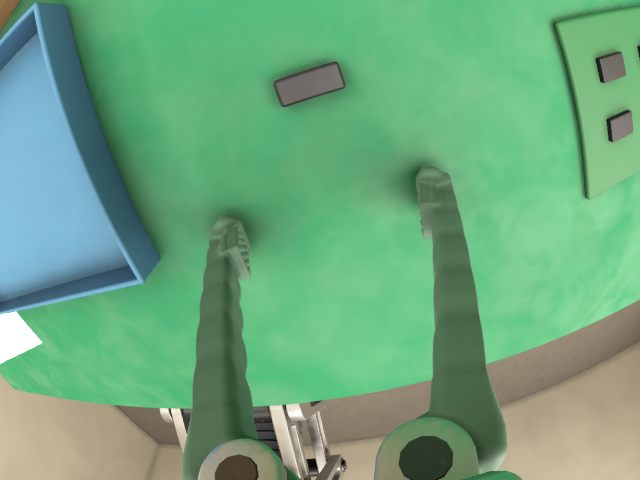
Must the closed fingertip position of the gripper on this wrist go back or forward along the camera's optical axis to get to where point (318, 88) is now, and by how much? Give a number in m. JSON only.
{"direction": "back", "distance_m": 0.039}

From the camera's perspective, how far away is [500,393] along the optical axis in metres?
1.563

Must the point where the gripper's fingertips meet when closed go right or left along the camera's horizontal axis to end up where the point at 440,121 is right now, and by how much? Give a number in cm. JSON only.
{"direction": "right", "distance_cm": 5.7}

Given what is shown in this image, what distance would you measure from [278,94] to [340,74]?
1.18 inches

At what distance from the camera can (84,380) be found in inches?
10.90

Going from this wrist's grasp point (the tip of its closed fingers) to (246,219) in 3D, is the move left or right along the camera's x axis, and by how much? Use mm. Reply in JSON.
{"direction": "left", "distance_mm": 47}

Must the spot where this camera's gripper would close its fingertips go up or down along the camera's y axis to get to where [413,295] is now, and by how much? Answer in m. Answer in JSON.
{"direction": "down", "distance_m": 0.054}

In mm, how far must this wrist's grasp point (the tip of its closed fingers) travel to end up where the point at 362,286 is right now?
57

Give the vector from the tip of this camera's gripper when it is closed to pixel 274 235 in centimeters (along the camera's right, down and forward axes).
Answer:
(-3.1, 1.4, 0.8)

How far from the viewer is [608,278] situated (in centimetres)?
19.9

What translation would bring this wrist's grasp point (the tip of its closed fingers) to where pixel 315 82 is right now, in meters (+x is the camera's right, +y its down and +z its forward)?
(-0.007, -0.055, -0.040)

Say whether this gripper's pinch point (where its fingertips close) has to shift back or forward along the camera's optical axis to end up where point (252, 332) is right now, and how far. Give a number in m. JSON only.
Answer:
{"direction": "forward", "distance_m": 0.047}

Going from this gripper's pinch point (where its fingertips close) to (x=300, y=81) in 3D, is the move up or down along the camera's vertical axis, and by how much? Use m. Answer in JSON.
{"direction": "up", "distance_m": 0.056}

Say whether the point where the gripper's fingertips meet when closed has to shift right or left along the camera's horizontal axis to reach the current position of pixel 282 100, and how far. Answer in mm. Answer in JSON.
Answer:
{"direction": "left", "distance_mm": 22}

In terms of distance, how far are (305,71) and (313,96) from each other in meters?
0.013

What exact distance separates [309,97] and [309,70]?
1.3 cm

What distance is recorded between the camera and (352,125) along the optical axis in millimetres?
150

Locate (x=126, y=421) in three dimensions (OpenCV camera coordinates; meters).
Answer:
(-1.433, 1.344, 1.761)

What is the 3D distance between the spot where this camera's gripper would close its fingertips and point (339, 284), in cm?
5.2

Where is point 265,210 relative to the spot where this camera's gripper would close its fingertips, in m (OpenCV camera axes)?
(-0.035, 0.000, 0.001)
